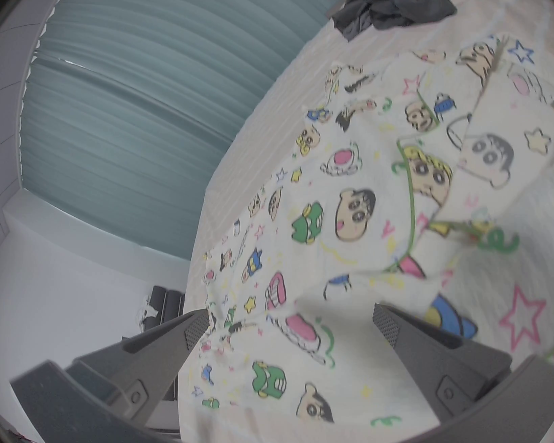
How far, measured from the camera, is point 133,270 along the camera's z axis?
1631mm

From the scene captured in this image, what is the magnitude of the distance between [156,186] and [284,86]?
4.958ft

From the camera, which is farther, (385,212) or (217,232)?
(217,232)

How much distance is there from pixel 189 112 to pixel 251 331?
5.013ft

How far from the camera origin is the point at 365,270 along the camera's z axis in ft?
0.359

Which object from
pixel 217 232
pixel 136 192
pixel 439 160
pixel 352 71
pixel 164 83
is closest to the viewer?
pixel 439 160

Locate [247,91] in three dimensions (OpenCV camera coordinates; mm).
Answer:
(-235, -987, 1142)

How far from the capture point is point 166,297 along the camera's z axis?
171.7cm

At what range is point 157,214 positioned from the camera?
66.97 inches

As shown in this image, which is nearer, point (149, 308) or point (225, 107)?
point (225, 107)

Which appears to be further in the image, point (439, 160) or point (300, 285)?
point (300, 285)

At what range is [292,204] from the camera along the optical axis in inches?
8.74

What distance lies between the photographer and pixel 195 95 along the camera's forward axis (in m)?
1.085

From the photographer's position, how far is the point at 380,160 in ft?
0.429

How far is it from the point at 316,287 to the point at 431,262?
0.085 metres

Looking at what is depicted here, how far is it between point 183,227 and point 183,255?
498 mm

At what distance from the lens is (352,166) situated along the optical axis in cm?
16.2

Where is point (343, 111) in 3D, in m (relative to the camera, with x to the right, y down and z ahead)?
(0.086, -0.145, 0.197)

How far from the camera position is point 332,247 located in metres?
0.145

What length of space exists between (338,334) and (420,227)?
3.40 inches

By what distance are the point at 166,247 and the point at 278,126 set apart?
217.6 centimetres

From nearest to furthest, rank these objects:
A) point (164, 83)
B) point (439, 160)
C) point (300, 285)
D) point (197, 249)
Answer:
point (439, 160) → point (300, 285) → point (197, 249) → point (164, 83)

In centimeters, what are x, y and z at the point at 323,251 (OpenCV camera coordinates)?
(4.2, 2.7, 15.2)
